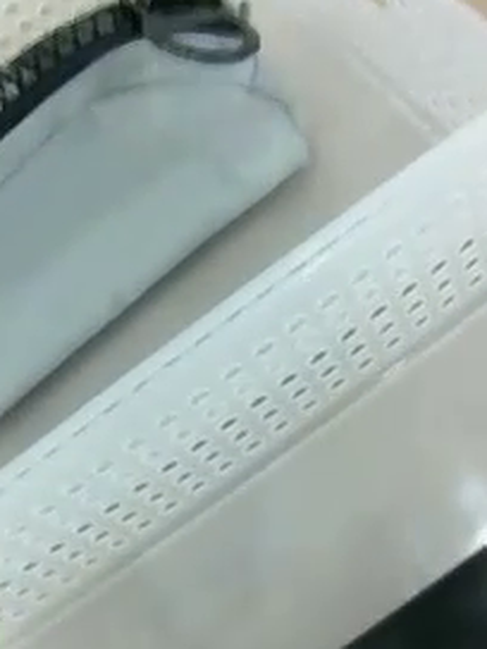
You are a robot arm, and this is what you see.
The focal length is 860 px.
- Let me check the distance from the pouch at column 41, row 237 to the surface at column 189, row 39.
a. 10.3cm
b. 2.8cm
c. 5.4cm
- a.
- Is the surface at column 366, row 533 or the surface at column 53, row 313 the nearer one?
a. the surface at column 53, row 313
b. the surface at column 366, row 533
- b.
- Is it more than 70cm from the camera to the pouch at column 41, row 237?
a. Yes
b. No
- b.
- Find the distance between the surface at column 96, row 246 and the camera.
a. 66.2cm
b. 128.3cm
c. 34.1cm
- c.
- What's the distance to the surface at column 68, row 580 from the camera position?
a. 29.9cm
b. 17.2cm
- a.
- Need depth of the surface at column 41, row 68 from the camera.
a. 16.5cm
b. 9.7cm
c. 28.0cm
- c.
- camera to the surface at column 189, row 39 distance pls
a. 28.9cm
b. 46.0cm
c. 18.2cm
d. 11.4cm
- a.
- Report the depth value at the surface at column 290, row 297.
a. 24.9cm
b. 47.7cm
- a.
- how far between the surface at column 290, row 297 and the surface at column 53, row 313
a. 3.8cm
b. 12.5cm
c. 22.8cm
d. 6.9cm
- b.
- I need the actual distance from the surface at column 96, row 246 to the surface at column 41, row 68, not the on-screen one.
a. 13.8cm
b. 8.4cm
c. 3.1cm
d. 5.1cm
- b.
